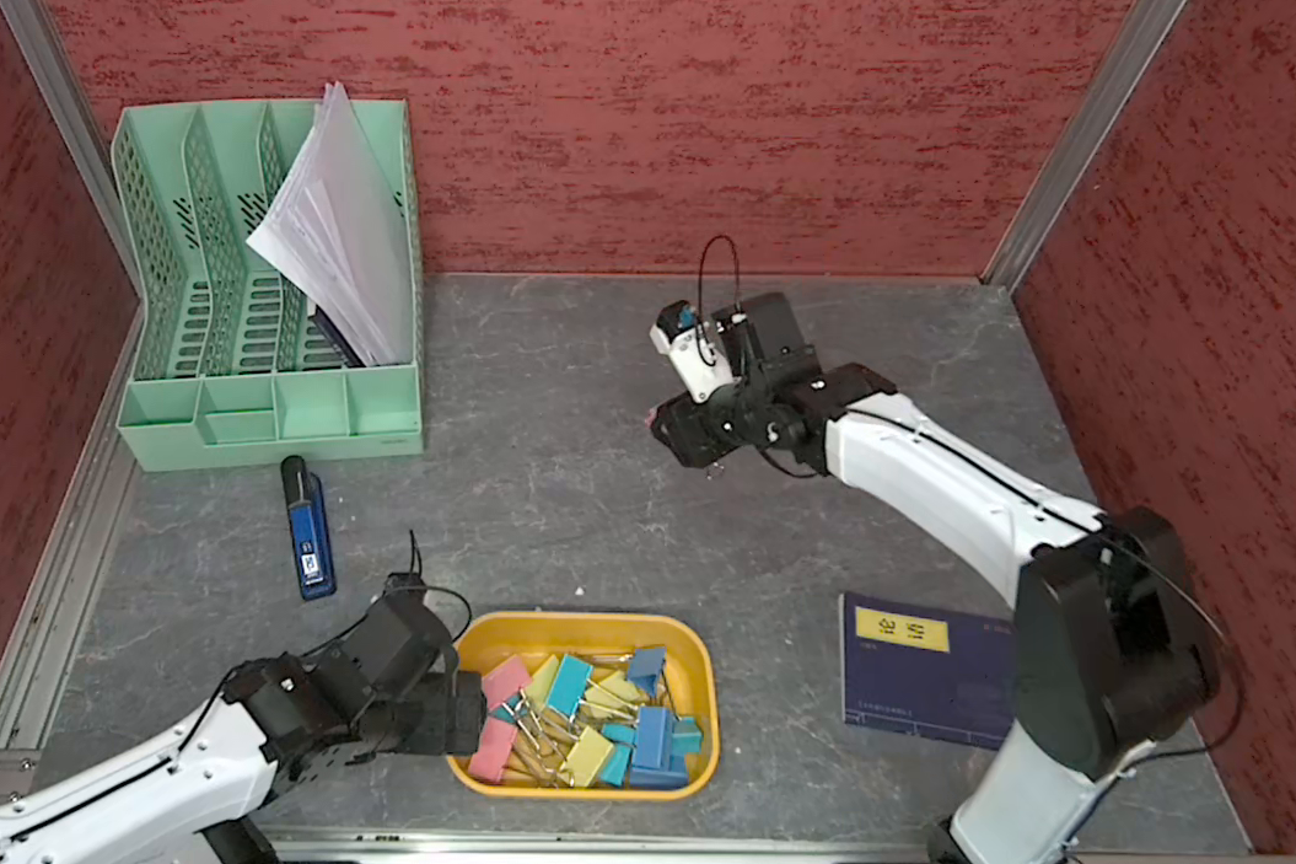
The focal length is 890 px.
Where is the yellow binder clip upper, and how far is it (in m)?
(584, 761), 0.804 m
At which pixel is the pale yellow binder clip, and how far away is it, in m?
(611, 698), 0.847 m
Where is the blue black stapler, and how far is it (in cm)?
(306, 499), 97.8 cm
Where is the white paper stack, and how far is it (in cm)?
(338, 225), 95.6 cm
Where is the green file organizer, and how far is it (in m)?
(222, 333), 1.111 m
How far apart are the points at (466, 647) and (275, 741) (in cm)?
29.6
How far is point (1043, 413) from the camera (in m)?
1.106
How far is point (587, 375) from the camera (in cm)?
113.8
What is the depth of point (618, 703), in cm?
84.8
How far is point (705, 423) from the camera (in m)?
0.817
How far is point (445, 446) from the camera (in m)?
1.060
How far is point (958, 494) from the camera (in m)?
0.550
